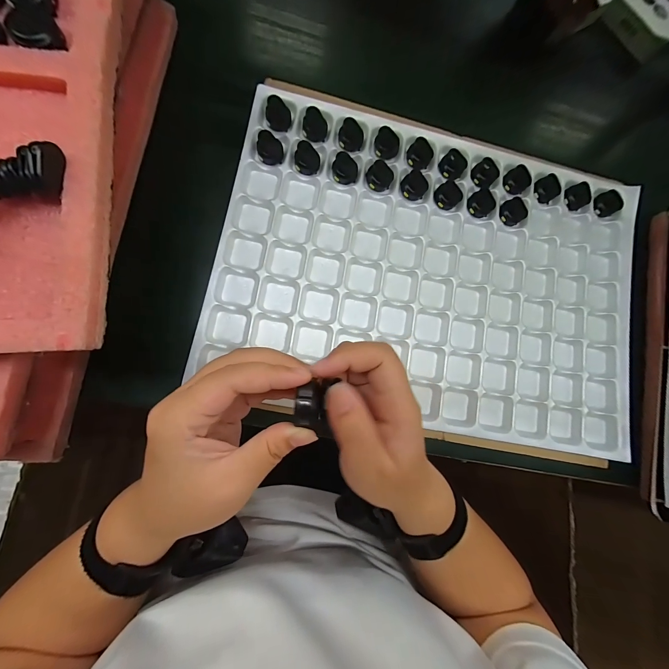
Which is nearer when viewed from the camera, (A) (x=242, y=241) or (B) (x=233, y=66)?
(A) (x=242, y=241)

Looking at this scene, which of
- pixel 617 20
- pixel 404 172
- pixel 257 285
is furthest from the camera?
pixel 617 20

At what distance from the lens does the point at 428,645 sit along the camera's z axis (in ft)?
0.648

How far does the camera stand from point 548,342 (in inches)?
14.50

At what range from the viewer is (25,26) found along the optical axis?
0.666 ft

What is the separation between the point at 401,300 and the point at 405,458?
0.217m

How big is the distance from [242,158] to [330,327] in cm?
21.3

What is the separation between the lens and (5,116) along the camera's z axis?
20.1 cm

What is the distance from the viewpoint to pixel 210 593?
0.212 meters

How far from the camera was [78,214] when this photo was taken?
19.1cm

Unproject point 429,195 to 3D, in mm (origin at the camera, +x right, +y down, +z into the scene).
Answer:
(117, -171, 370)

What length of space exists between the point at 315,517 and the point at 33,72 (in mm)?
420

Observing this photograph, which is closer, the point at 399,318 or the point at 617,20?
the point at 399,318

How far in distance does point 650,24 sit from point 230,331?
0.758 metres

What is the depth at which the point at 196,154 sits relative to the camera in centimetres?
38.3

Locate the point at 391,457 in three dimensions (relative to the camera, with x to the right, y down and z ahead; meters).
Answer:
(0.032, 0.070, 0.172)

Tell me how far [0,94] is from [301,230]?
0.243m

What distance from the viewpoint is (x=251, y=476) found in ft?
0.550

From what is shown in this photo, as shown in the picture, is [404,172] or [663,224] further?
[663,224]

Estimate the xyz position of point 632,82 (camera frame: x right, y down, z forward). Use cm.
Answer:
(69.1, -58.4, 69.9)

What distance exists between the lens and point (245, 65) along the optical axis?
0.387 meters

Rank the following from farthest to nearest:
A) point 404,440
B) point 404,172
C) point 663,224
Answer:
1. point 663,224
2. point 404,172
3. point 404,440

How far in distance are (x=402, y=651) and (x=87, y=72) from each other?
42.9 cm
